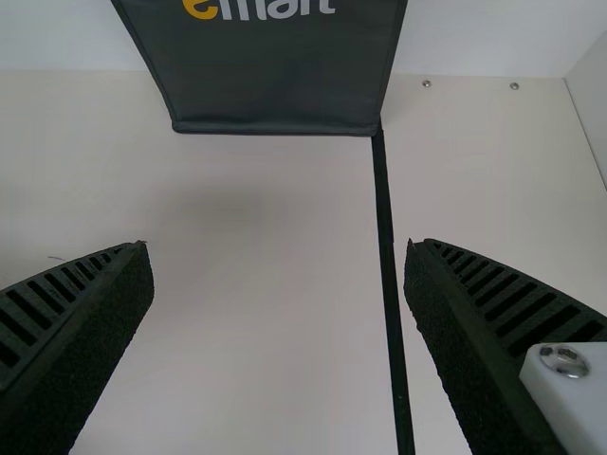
Q: Farther one, pixel (522,175) or pixel (310,374)?
A: pixel (522,175)
Q: distance from pixel (126,61) to pixel (387,399)? Answer in metres. Digits only.
A: 0.600
Q: Estimate the distance between the camera and pixel (387,399). Answer in metres. Digits only.
A: 0.388
Q: Next: pixel (593,246) or pixel (126,61), which is closer to the camera?
A: pixel (593,246)
Q: How far off is pixel (105,180) from whoever took this picture? Answer in metres. Digits only.
A: 0.500
Q: How far off is pixel (310,374) from pixel (446,148)? Answer in metres. Digits only.
A: 0.358
